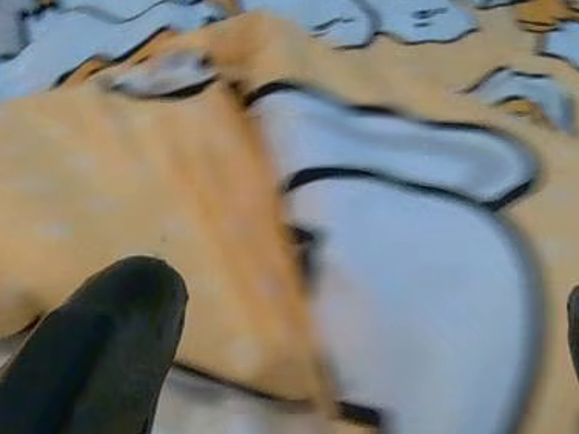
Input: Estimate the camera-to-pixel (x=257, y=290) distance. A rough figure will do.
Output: About 216 millimetres
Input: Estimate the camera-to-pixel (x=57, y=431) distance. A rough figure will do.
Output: About 60 millimetres
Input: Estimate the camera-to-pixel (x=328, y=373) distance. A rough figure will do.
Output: About 193 millimetres
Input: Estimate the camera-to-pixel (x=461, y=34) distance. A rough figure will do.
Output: About 457 millimetres
